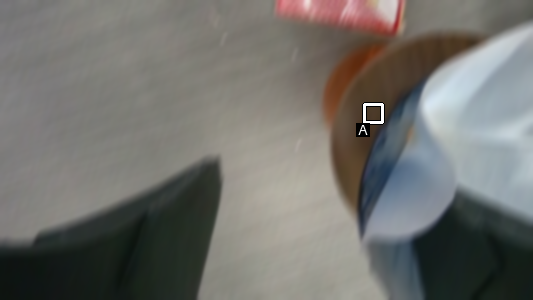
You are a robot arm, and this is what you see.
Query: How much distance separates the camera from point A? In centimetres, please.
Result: Approx. 15.8 centimetres
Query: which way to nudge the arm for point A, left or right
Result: Right
